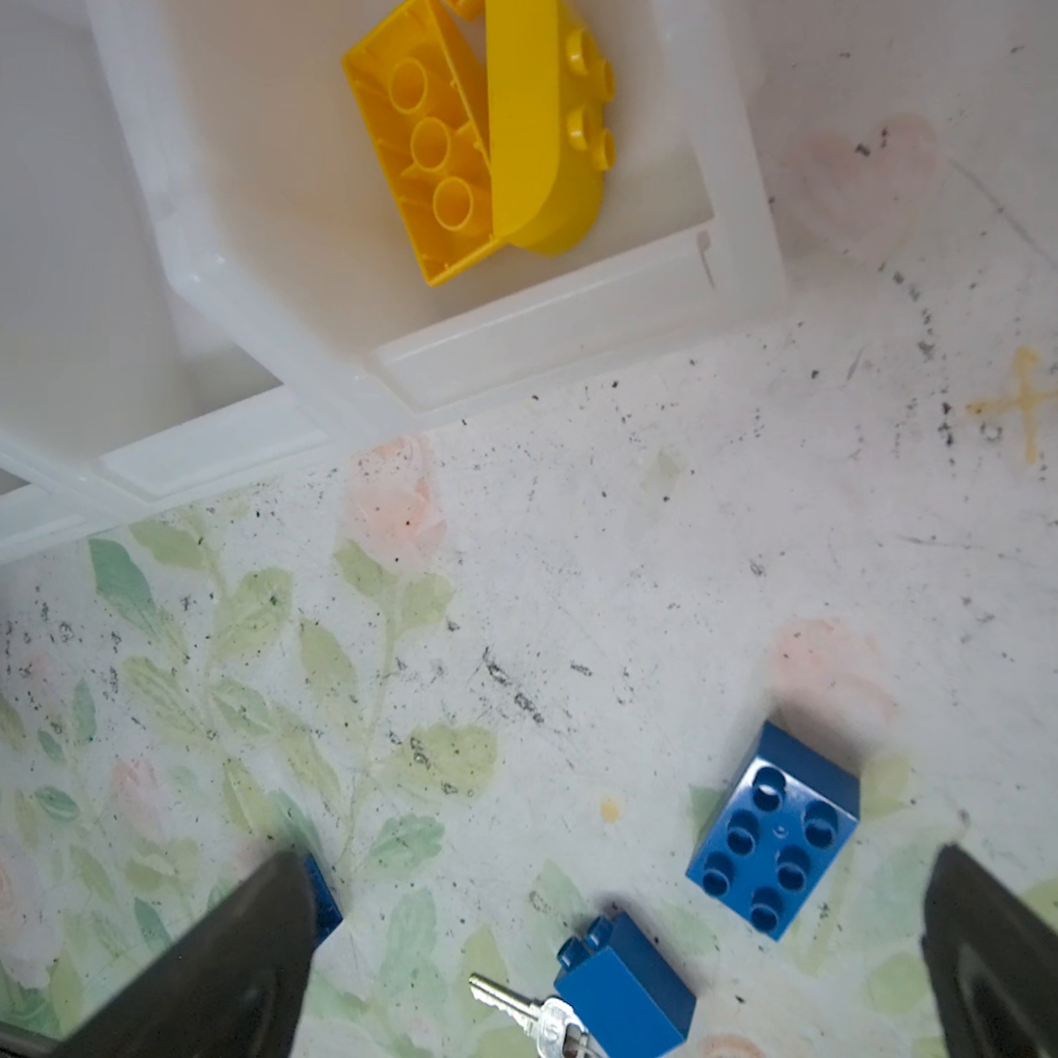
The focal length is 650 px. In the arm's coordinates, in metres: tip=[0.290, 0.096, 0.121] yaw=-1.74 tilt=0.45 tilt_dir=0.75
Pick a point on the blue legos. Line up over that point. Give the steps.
Blue legos: at (776, 831)
Where the gripper would land: (753, 617)
Gap right in the picture ≈ 0.012 m
Gap up in the picture ≈ -0.052 m
Picture right, in the arm's axes = (cos(yaw), sin(yaw)) = (cos(-1.74), sin(-1.74)) = (-0.168, -0.986)
Picture up, in the arm's axes = (-sin(yaw), cos(yaw)) = (0.986, -0.168)
Move = gap right × picture right + gap up × picture up = 0.012 × (-0.168, -0.986) + (-0.052) × (0.986, -0.168) = (-0.053, -0.003) m
Goal = tip + move = (0.290, 0.096) + (-0.053, -0.003) = (0.237, 0.093) m
Distance to move = √((-0.053)² + (-0.003)²) = 0.053 m
Already lined up (within 0.02 m)? 0.053 ≥ 0.02, so no
